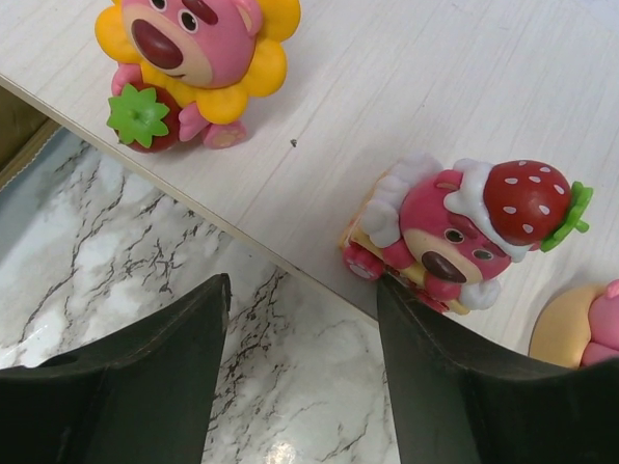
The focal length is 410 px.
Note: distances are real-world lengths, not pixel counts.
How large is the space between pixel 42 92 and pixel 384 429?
20.9 cm

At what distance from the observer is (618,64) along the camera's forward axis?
0.20m

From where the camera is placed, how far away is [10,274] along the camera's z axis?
18.3 centimetres

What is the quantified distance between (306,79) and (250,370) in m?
0.14

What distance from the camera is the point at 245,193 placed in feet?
0.48

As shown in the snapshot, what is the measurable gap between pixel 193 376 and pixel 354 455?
0.437 feet

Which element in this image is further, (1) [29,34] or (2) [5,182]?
(2) [5,182]

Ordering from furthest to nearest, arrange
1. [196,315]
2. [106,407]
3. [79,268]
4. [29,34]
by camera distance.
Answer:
[79,268] > [29,34] > [196,315] > [106,407]

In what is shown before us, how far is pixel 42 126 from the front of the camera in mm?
176

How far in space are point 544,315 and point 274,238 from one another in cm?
11.6

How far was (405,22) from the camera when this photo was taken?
179mm

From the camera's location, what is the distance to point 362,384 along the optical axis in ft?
0.69

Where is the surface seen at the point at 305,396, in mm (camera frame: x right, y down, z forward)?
(-2, 82, 202)

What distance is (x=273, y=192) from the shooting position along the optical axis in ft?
0.49

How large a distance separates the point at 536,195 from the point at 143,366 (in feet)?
0.30

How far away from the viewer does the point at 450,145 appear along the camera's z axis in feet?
0.56

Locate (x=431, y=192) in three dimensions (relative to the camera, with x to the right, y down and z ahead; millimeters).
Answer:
(34, -11, 112)

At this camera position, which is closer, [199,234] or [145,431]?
[145,431]

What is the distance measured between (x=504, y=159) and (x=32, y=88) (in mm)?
184

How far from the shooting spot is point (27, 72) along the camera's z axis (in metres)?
0.14

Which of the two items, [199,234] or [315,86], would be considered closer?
[315,86]

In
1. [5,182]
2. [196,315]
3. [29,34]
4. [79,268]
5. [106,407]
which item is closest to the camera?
[106,407]

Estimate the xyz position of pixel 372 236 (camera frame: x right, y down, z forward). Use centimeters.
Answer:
(2.0, 0.1, 12.6)
